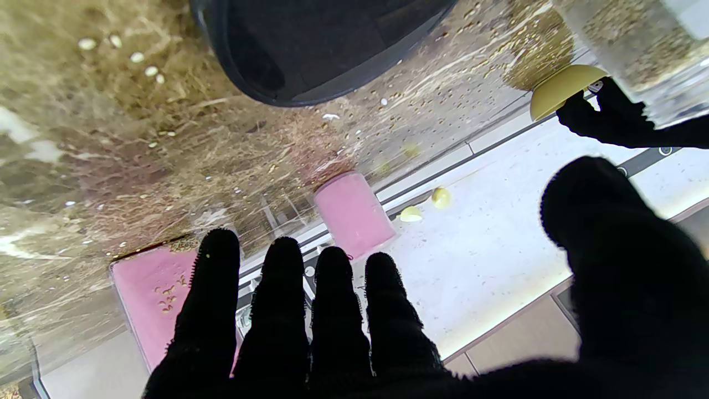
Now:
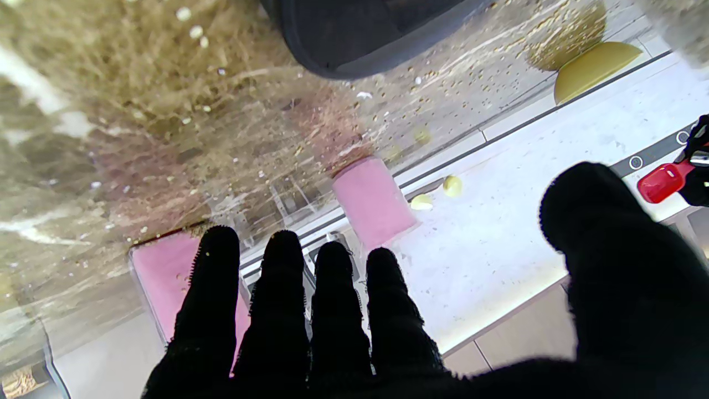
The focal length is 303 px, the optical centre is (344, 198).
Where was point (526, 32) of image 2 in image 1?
[488, 55]
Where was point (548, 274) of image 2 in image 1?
[537, 285]
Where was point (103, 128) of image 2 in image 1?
[73, 153]
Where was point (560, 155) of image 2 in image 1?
[545, 167]
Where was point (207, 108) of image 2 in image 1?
[171, 133]
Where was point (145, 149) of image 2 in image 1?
[115, 171]
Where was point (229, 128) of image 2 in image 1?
[197, 149]
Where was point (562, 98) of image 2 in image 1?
[539, 115]
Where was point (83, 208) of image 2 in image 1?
[60, 225]
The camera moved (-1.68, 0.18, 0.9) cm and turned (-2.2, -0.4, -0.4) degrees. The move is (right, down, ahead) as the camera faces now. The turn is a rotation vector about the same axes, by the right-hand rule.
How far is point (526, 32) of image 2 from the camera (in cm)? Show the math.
Match in image 1: (488, 55)
Lens distortion: small
Corrected for the turn = (488, 55) rotated by (2.2, 0.4, 0.4) degrees = (494, 41)
Parallax in x = 494 - 526 = -32 px
Pixels from centre = 494 - 344 = 150 px
Depth = (focal length · move right - pixels from centre · move ahead) / parallax = (303 · (-1.68) - 150 · 0.9) / (-32) = (-509.04 - 135) / (-32) = -644.04 / (-32) = 20.1 cm
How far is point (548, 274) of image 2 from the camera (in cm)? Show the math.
Match in image 1: (537, 285)
Lens distortion: small
Corrected for the turn = (537, 285) rotated by (2.2, 0.4, 0.4) degrees = (537, 274)
Parallax in x = 537 - 548 = -11 px
Pixels from centre = 537 - 344 = 193 px
Depth = (focal length · move right - pixels from centre · move ahead) / parallax = (303 · (-1.68) - 193 · 0.9) / (-11) = (-509.04 - 173.7) / (-11) = -682.74 / (-11) = 62.1 cm
